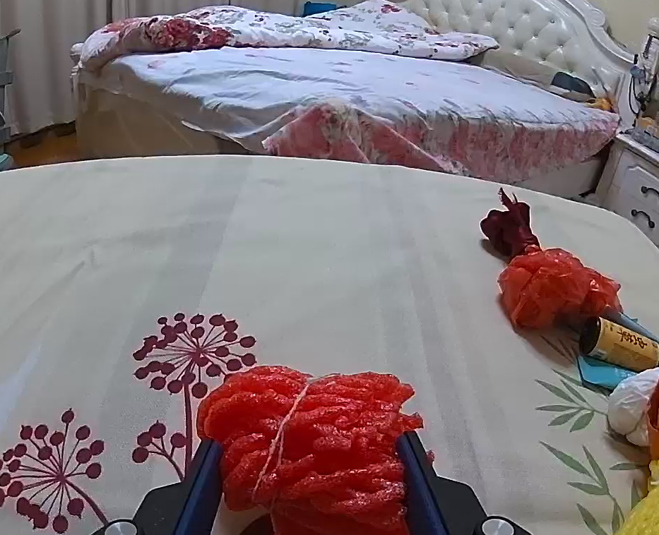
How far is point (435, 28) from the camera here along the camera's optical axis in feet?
7.657

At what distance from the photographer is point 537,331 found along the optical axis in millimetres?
234

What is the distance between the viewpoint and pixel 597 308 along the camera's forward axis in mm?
223

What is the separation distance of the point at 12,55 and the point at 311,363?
8.985 feet

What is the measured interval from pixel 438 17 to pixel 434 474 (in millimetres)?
2819

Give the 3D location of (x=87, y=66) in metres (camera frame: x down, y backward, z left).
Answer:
(-0.757, -1.254, 0.829)

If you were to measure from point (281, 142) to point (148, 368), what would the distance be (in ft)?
1.333

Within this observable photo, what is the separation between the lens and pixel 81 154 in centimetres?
195.4

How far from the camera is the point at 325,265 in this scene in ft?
0.850

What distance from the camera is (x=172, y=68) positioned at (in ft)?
3.027

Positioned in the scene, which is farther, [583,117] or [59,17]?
[59,17]

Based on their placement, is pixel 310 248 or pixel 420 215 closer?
pixel 310 248

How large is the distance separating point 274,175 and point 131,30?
3.693 ft

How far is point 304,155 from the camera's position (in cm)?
54.6

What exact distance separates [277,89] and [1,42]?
1843mm

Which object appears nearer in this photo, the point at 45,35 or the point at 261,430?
the point at 261,430

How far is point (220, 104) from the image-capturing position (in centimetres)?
71.2

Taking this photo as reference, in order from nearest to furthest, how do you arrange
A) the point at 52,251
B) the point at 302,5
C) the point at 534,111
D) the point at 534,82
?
the point at 52,251 < the point at 534,111 < the point at 534,82 < the point at 302,5

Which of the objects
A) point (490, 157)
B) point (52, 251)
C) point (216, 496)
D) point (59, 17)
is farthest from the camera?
point (59, 17)

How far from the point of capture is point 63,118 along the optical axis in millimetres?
2237

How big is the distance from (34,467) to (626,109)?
238.8 centimetres

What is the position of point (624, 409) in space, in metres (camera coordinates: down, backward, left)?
(0.063, -0.171, -0.148)

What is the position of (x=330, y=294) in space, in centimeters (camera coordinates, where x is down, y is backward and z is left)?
(1.5, -23.7, 0.0)
